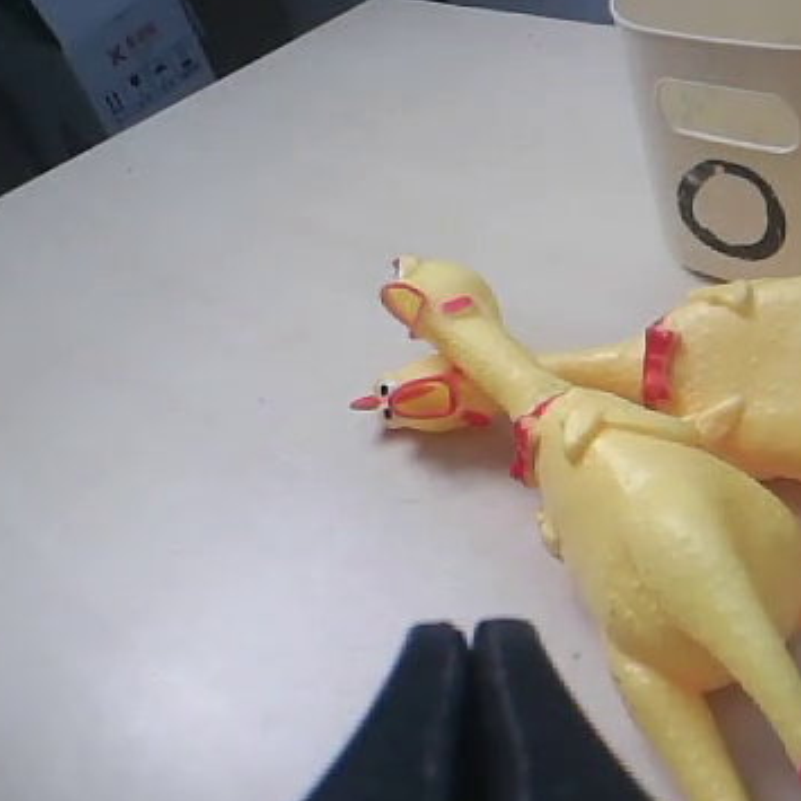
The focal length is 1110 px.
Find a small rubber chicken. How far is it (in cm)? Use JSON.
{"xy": [696, 574], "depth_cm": 34.2}
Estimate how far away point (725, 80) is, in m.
0.49
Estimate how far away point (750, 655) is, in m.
0.32
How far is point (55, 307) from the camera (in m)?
0.77
